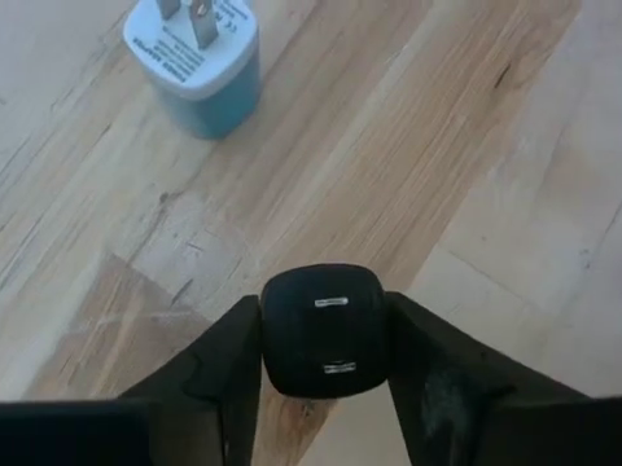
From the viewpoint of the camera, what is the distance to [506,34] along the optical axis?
0.493 feet

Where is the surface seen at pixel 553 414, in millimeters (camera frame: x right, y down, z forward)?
(27, 20, 48)

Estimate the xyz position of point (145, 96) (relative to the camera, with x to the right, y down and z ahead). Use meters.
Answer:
(-0.055, -0.046, 0.138)

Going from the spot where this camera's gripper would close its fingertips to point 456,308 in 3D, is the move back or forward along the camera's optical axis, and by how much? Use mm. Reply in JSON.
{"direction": "forward", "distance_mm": 22}

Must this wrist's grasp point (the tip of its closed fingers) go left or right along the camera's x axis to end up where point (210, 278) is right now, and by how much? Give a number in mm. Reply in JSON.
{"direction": "left", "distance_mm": 35}

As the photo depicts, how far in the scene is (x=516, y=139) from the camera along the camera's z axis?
14.3 centimetres

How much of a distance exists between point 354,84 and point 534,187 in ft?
0.22

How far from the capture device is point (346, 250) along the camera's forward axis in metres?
0.13

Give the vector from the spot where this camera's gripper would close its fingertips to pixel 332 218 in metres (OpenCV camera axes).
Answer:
(0.003, -0.025, 0.025)

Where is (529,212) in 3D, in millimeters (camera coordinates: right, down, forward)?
(70, -6, 139)

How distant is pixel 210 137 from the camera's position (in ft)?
0.44

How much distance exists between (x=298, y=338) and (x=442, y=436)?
0.111 feet

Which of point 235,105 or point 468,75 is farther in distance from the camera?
point 468,75

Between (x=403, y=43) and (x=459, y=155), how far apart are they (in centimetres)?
4.4

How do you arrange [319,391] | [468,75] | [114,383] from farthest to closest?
[468,75], [114,383], [319,391]

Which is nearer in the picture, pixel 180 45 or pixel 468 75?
pixel 180 45

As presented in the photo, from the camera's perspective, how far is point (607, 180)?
0.14 meters

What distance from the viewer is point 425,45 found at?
0.484 ft

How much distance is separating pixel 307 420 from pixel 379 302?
0.167 ft

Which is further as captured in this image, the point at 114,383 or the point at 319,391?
the point at 114,383

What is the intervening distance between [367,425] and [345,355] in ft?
0.15

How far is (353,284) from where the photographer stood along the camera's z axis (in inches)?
3.81

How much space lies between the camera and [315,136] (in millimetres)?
139

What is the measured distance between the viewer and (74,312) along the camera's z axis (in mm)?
124

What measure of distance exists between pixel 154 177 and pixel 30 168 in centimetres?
4.1

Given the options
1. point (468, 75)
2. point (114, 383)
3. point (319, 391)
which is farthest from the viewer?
point (468, 75)

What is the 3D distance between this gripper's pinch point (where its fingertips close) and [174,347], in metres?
0.05
